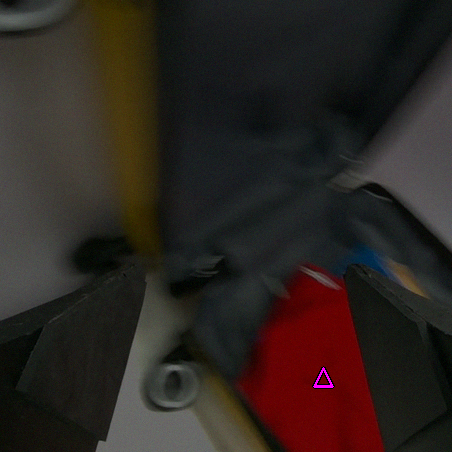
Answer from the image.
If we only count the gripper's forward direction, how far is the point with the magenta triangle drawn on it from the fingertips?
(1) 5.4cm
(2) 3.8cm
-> 1
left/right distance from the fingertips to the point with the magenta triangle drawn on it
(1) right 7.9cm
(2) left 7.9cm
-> 1
